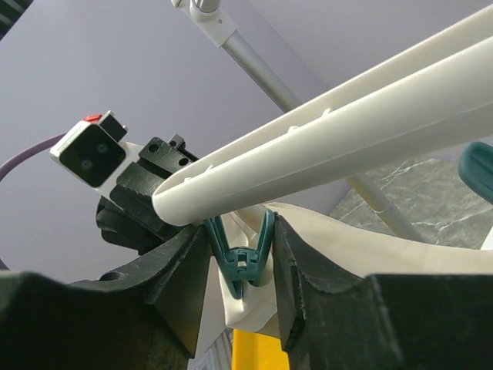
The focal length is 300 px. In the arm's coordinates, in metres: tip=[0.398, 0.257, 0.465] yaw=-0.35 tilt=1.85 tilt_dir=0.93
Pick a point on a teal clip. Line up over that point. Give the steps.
Teal clip: at (242, 264)
Spot straight below the gripper: (241, 221)
Gap right in the image ≈ -0.012 m
Gap up in the image ≈ -0.011 m
Image right, in the arm's axes = (cos(yaw), sin(yaw)) = (cos(-0.35), sin(-0.35)) = (0.939, -0.343)
Image up, in the arm's axes = (-sin(yaw), cos(yaw)) = (0.343, 0.939)
Move = gap right * image right + gap up * image up = -0.012 * (0.939, -0.343) + (-0.011) * (0.343, 0.939) = (-0.015, -0.006) m
New position = tip + move = (0.398, 0.257) + (-0.015, -0.006) = (0.383, 0.251) m
Length of the move = sqrt((-0.015)^2 + (-0.006)^2) = 0.016 m
Already lined up (within 0.02 m)? 0.016 < 0.02, so yes
